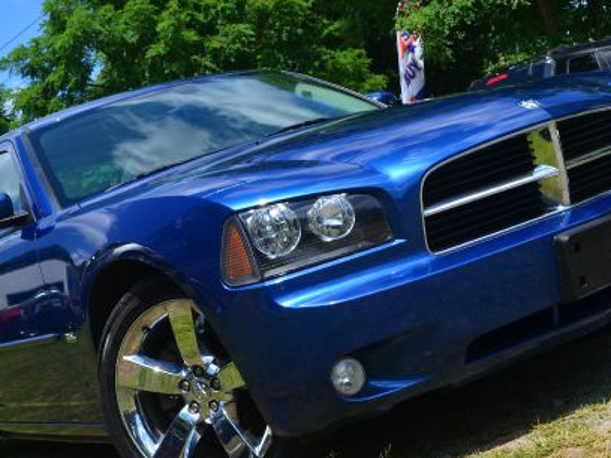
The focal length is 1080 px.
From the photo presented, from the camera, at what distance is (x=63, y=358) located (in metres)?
4.35

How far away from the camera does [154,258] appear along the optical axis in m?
3.58

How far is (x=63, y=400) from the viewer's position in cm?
458

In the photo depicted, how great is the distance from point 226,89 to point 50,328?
1507mm

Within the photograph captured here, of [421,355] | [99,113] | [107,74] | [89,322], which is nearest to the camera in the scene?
[421,355]

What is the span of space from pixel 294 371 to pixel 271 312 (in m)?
0.20

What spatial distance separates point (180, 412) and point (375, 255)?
988 mm

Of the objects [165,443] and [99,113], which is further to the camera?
[99,113]

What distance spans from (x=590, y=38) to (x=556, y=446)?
21.2m

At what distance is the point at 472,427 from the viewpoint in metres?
3.91

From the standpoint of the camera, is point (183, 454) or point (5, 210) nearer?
point (183, 454)

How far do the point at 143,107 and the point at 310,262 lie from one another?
1.89m

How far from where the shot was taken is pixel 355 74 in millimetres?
28812

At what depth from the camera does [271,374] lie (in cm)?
335

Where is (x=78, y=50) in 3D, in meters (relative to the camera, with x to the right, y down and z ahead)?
(-5.41, -4.27, 25.95)

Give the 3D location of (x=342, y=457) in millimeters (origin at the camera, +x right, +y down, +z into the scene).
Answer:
(136, 845, 3979)

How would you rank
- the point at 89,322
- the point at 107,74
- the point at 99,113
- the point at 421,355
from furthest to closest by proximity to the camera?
the point at 107,74
the point at 99,113
the point at 89,322
the point at 421,355

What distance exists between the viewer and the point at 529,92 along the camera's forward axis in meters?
4.16

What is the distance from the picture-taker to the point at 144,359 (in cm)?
380

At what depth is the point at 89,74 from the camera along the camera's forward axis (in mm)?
26625

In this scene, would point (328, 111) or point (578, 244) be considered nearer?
point (578, 244)

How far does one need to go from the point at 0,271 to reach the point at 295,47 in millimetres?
23803

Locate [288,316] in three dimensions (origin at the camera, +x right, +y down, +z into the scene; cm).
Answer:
(-5, 27, 327)
